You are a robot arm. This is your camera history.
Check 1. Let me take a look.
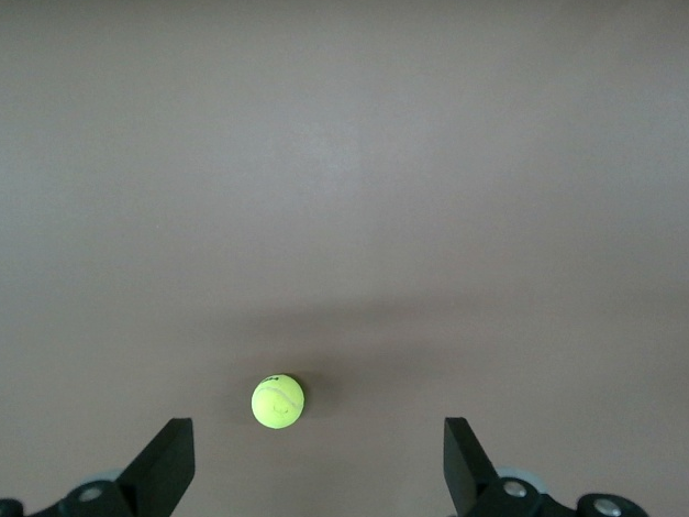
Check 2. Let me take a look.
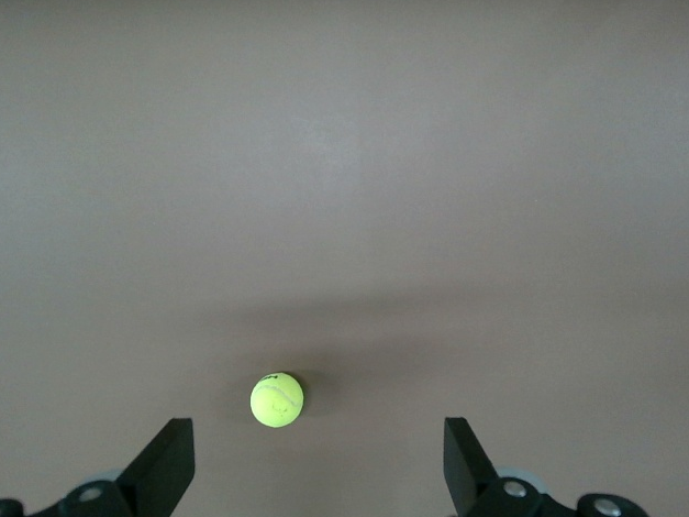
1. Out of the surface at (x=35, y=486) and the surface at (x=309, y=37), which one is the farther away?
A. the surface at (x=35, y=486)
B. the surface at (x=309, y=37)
A. the surface at (x=35, y=486)
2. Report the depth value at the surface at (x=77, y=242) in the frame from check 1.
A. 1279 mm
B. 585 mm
B. 585 mm
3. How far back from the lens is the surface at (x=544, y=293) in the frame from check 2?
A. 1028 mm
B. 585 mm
B. 585 mm
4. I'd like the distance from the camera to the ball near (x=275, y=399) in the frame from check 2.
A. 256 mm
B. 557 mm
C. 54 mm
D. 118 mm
B. 557 mm
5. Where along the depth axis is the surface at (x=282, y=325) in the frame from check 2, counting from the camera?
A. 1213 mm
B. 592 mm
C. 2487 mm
B. 592 mm
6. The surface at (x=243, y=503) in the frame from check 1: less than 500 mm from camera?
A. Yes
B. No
B. No
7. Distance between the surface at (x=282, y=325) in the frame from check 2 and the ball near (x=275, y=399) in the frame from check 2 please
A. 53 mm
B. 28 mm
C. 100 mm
C. 100 mm
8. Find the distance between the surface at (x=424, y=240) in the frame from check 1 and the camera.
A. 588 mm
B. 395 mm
A. 588 mm
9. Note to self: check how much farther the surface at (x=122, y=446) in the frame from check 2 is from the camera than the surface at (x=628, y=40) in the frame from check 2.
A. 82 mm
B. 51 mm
A. 82 mm
